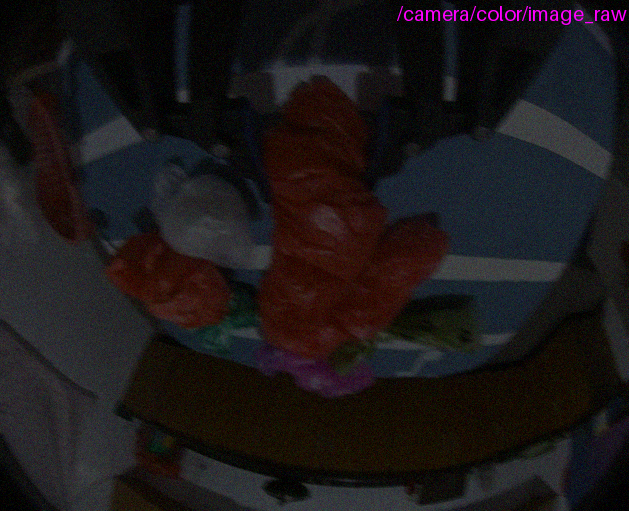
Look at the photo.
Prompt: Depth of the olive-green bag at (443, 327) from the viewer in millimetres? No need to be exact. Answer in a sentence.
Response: The olive-green bag at (443, 327) is at a depth of 190 mm.

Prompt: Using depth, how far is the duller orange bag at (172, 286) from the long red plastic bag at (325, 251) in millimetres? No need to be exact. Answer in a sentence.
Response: Going straight from the duller orange bag at (172, 286) to the long red plastic bag at (325, 251) covers 137 mm.

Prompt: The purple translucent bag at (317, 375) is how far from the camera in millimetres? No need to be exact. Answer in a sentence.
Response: From the viewpoint of this photo, the purple translucent bag at (317, 375) is 245 mm away.

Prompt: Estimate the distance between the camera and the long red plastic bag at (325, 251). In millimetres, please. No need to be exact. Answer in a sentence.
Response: The distance between the camera and the long red plastic bag at (325, 251) comes out to 92 mm.

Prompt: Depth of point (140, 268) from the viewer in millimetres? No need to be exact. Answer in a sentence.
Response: Point (140, 268) appears at a camera distance of 160 mm.

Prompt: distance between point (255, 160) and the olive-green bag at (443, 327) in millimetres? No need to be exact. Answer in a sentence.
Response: Between point (255, 160) and the olive-green bag at (443, 327), the distance is 201 mm.

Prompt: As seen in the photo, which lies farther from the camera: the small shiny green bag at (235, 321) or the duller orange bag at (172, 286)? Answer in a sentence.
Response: Of the two, the small shiny green bag at (235, 321) and the duller orange bag at (172, 286), the farther is the small shiny green bag.

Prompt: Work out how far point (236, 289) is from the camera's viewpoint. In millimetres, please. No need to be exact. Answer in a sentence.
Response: The distance between the camera and point (236, 289) comes out to 234 mm.

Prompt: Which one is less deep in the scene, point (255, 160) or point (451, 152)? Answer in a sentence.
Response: When point (255, 160) and point (451, 152) are compared by distance to the camera, the closer is point (255, 160).

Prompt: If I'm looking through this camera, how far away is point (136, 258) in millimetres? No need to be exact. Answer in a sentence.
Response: The distance from the camera to point (136, 258) is 158 mm.

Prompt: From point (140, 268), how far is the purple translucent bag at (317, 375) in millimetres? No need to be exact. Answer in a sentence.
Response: Point (140, 268) and the purple translucent bag at (317, 375) are 209 mm apart.

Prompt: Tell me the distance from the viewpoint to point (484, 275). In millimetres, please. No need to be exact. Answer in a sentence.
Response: The range from the camera to point (484, 275) is 186 mm.

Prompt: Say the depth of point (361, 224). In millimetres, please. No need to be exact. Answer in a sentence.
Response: Along the camera's viewing axis, point (361, 224) is 89 mm out.

